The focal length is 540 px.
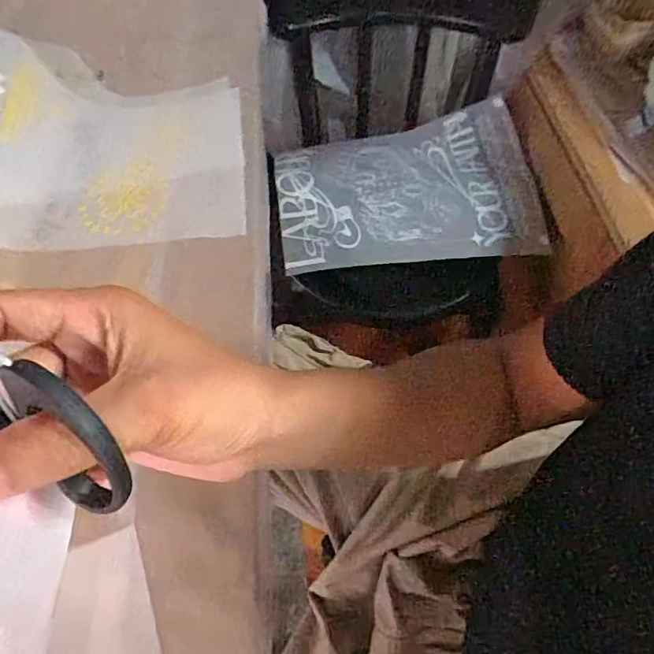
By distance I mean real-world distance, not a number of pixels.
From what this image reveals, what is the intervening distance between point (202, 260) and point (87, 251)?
95 mm

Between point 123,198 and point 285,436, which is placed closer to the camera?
point 285,436

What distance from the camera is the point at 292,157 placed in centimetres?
93.7

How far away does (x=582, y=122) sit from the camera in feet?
2.655

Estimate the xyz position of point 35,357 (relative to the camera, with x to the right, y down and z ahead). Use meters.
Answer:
(-0.115, 0.012, 0.213)

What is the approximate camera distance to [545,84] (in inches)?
33.16

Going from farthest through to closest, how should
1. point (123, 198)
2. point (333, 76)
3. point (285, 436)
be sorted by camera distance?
point (333, 76) > point (123, 198) > point (285, 436)

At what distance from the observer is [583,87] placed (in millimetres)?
819

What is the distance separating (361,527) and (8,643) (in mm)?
358

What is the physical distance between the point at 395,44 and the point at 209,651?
877 mm

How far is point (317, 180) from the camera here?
0.884 meters

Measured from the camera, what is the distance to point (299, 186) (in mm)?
877

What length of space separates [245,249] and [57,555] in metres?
0.284

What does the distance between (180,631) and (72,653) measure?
2.16 inches

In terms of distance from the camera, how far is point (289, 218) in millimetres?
850

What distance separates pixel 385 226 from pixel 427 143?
0.731 ft

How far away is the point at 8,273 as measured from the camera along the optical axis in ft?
1.394

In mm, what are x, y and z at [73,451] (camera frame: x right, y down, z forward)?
(-81, 40, 174)

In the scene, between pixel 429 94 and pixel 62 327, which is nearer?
pixel 62 327

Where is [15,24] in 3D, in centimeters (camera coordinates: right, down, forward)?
(-43.0, -41.7, 74.9)

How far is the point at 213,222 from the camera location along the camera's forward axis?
44.6cm

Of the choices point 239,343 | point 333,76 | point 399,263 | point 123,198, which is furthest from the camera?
point 333,76
